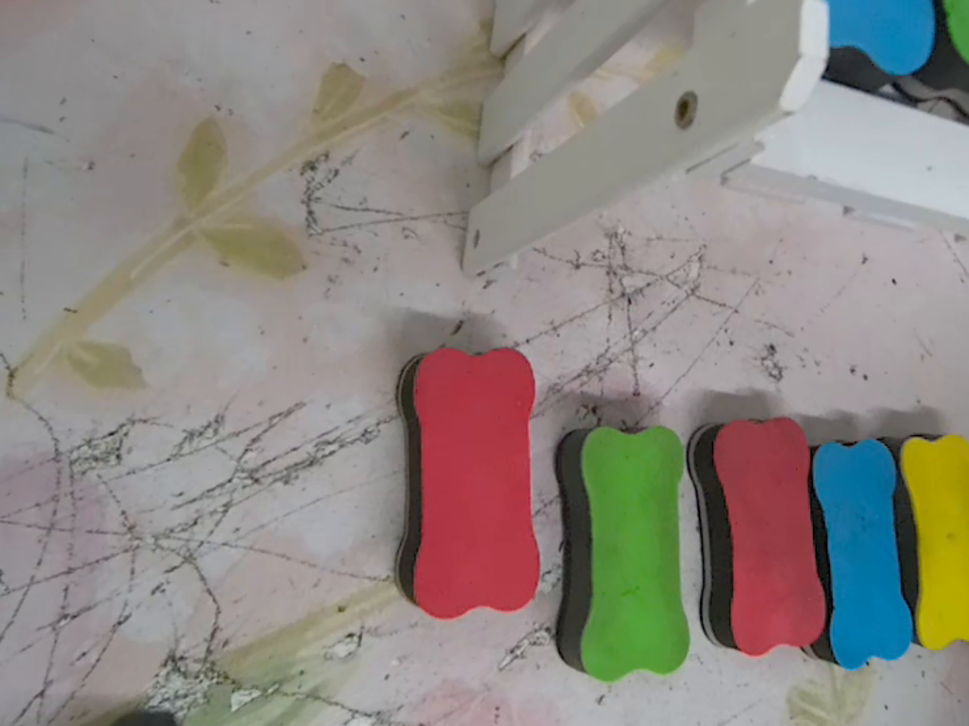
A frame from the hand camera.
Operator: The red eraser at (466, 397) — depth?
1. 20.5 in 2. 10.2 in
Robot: 2
